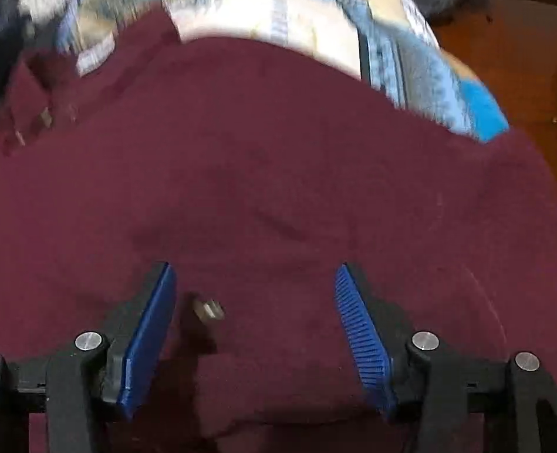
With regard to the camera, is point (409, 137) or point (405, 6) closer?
point (409, 137)

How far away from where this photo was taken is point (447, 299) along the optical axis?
14.8 centimetres

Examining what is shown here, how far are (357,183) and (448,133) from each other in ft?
0.279

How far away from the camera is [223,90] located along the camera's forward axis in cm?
21.3

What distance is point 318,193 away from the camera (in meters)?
0.174

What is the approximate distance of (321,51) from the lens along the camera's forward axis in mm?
243

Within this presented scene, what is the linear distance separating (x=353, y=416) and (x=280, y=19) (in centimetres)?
27.0

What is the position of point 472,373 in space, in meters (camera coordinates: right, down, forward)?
(0.045, 0.035, 0.071)

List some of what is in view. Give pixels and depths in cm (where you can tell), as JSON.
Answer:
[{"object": "maroon shirt", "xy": [292, 175], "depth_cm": 17.7}, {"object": "button", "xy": [208, 309]}]

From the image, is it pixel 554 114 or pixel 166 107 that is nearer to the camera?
pixel 166 107

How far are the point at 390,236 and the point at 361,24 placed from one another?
21.8cm

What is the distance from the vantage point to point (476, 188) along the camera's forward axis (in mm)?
183

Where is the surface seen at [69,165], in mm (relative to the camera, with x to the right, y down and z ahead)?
(-124, -33, 187)

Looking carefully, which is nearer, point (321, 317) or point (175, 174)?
point (321, 317)

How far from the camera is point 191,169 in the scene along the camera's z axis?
0.173 m

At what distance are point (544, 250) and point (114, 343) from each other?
0.695 ft

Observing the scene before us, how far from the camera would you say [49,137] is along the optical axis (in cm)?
22.3

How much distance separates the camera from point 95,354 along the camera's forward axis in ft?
0.233
